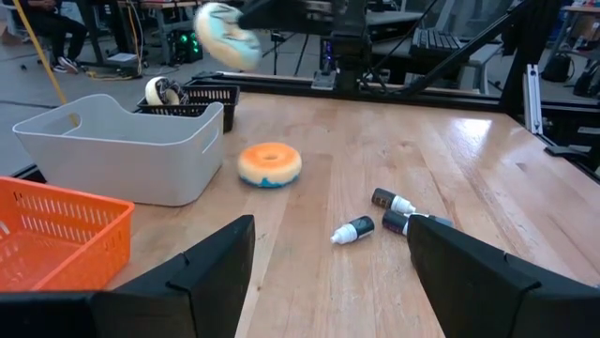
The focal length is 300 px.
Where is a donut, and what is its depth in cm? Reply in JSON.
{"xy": [269, 162], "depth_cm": 37.5}
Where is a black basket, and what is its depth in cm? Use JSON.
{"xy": [204, 94], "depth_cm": 60.3}
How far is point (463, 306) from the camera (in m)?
0.075
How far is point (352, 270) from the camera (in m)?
0.275
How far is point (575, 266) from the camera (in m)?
0.286
